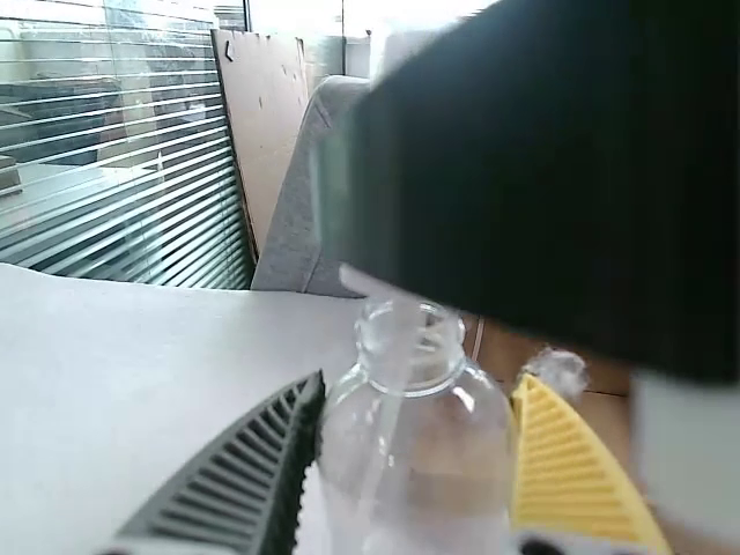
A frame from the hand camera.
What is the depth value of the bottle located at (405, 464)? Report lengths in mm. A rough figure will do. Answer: Looks like 96 millimeters.
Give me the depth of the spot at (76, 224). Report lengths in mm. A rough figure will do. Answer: I'd say 761 millimeters.
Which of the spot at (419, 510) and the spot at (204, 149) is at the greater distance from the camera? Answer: The farther one is the spot at (204, 149).
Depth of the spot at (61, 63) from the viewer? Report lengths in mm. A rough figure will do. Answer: 697 millimeters, roughly.
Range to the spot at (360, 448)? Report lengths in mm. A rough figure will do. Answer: 99 millimeters or so.
